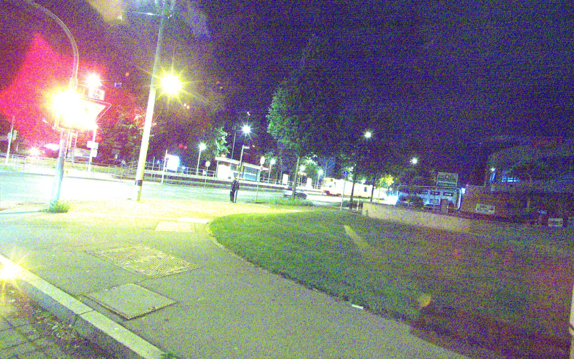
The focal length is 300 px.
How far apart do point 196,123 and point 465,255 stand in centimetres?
5615

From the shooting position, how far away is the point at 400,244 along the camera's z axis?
5.99 m

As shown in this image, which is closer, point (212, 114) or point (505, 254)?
point (505, 254)

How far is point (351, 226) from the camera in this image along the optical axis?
7.07 metres

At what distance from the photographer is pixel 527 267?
5.28 metres

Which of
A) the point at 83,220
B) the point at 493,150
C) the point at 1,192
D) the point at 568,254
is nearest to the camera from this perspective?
the point at 568,254

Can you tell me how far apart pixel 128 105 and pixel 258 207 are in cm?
3841

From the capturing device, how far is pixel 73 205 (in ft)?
33.3

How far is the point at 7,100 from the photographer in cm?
4099

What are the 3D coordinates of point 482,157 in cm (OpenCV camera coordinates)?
(3716, -558, 5647)

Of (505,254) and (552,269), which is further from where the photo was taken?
(505,254)

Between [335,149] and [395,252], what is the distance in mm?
20218

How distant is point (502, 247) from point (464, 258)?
1477 mm

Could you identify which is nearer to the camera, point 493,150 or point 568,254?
point 568,254

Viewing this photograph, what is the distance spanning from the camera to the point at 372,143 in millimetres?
35184

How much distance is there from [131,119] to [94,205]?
41835 mm

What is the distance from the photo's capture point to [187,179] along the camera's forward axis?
40362mm

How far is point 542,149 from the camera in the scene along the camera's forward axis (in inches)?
1650

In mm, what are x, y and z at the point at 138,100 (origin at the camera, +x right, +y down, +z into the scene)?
(-23106, -12998, 45610)

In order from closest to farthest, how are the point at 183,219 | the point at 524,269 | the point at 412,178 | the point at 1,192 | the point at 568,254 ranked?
the point at 524,269, the point at 568,254, the point at 183,219, the point at 1,192, the point at 412,178

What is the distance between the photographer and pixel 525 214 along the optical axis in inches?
406

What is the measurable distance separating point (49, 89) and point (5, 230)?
20312mm

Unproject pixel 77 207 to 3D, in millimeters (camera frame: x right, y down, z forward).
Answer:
(-6907, 627, 9680)
